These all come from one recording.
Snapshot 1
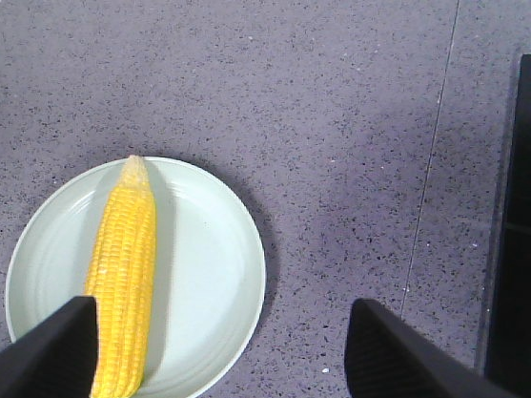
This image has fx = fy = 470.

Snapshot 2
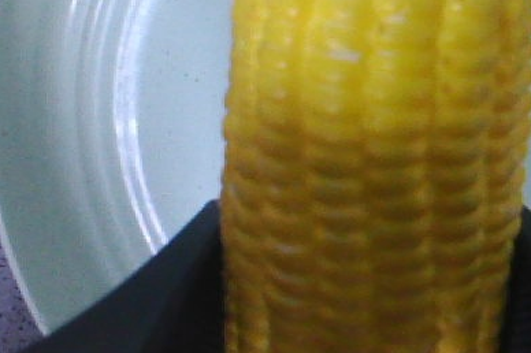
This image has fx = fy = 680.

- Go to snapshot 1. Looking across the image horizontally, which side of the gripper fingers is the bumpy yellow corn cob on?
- Left
